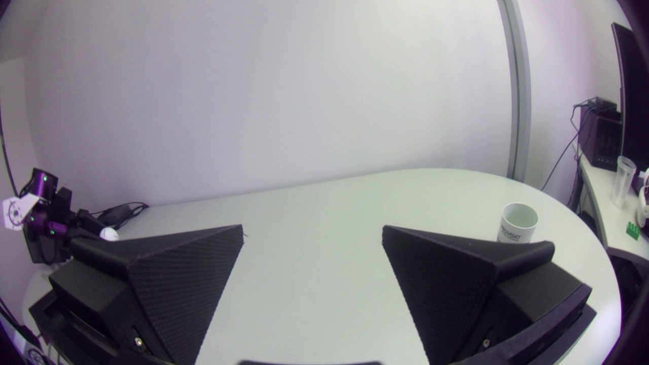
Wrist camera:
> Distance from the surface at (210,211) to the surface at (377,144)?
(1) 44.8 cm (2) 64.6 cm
(2) 64.6 cm
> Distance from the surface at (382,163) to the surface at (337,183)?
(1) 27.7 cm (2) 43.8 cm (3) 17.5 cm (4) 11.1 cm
(3) 17.5 cm
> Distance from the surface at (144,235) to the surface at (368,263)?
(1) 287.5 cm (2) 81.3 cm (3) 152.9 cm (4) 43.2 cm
(2) 81.3 cm
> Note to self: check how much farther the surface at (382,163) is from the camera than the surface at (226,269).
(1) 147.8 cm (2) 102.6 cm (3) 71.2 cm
(3) 71.2 cm
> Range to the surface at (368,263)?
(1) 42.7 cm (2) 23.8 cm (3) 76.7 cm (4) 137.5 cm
(1) 42.7 cm
